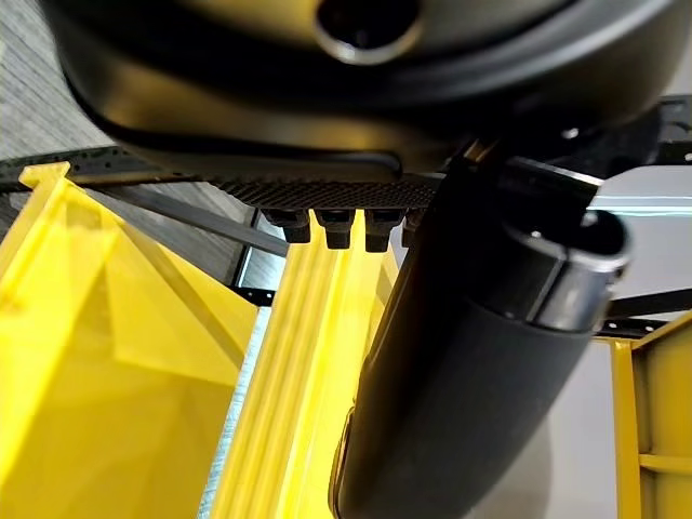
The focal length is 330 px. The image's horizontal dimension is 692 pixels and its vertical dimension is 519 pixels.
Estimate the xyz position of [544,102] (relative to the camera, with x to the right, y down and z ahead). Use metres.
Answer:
(0.026, -0.024, 0.046)

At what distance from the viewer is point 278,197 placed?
0.316 ft

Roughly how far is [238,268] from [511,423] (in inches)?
37.65

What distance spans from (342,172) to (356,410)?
0.055 m

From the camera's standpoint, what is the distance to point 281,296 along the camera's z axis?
250 millimetres

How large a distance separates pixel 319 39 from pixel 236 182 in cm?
4.3

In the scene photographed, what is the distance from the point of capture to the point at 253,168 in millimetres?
62

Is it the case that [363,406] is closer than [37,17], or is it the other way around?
[363,406]

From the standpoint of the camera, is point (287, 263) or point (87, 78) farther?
point (287, 263)

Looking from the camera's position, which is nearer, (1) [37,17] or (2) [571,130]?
(2) [571,130]

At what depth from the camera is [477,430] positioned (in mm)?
63

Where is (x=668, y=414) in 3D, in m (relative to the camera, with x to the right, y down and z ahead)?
(0.430, 0.196, 0.447)

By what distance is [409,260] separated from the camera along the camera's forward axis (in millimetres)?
66

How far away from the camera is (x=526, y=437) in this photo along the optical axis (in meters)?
0.065

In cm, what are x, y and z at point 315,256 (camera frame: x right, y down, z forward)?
(-3.6, -1.3, 26.0)

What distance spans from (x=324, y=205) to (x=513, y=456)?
8.2 cm

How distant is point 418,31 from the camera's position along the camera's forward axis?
4.0 cm

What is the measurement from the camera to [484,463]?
0.066m

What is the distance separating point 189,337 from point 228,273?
1.123 feet

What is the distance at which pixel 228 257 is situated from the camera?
35.94 inches

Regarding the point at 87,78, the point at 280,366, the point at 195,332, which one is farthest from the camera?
the point at 195,332

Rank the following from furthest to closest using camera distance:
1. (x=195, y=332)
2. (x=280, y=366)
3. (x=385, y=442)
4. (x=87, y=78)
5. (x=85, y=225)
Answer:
(x=195, y=332)
(x=85, y=225)
(x=280, y=366)
(x=385, y=442)
(x=87, y=78)
